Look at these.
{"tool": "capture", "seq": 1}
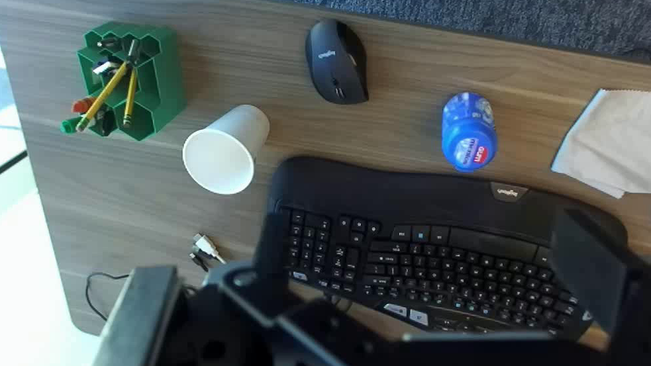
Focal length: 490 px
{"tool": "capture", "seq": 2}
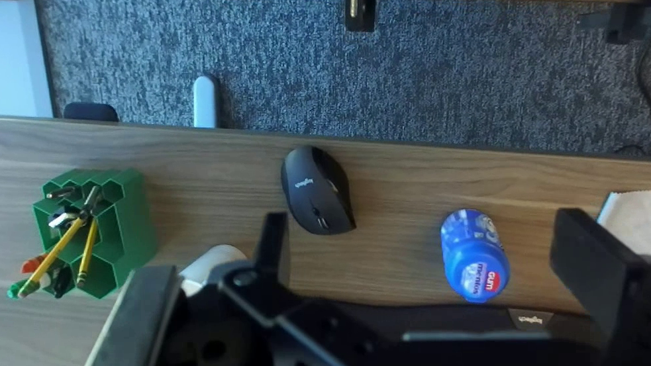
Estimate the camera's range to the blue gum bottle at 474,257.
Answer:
16.6 in
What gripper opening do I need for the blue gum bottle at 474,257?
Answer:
2.1 in
